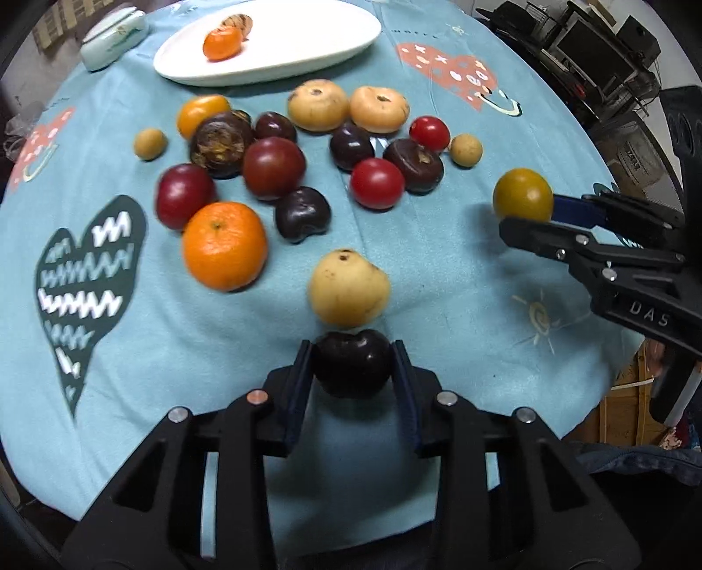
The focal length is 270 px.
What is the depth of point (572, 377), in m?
0.133
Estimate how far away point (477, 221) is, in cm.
17.8
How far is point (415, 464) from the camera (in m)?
0.119
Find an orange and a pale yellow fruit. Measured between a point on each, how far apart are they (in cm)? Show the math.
Orange: at (225, 246), depth ≈ 11.3 cm
Pale yellow fruit: at (349, 287), depth ≈ 11.8 cm
Gap in the image plane ≈ 6.0 cm
Depth gap = 11.8 - 11.3 = 0.5 cm
Straight-line distance = √(gap in the image plane² + depth gap²) = √(6.0² + 0.5²) = 6.0 cm
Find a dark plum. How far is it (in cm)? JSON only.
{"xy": [353, 368], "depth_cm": 10.6}
